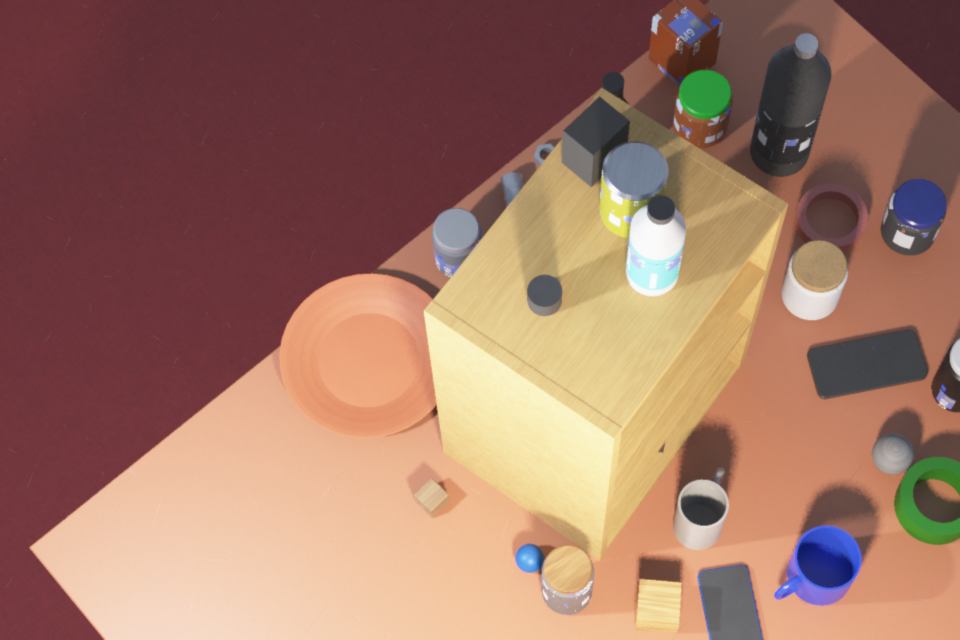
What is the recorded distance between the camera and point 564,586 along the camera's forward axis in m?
2.51

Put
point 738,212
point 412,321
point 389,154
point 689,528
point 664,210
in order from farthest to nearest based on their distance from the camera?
point 389,154, point 412,321, point 689,528, point 738,212, point 664,210

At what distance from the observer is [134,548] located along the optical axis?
2.67 meters

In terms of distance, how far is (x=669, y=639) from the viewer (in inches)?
102.62

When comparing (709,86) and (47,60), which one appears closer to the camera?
(709,86)

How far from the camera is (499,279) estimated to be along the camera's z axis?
224.9 cm

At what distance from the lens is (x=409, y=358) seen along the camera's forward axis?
2.77 metres

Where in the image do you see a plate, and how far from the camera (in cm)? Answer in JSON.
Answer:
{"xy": [360, 356], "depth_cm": 276.8}

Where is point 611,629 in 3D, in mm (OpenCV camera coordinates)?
(177, 416, 2614)

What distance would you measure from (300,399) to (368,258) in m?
0.85

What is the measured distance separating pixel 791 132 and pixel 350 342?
2.266 ft

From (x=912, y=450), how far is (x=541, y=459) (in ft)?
1.84

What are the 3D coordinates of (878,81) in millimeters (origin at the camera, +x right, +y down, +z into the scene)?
(598, -358, 2918)

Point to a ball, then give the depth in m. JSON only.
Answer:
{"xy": [529, 558], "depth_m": 2.613}

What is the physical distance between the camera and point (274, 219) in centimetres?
358.4

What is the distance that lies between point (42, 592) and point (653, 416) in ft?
4.62

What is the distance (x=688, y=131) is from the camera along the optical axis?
2842 millimetres

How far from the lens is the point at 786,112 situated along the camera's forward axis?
8.805ft

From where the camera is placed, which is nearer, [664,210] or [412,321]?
[664,210]
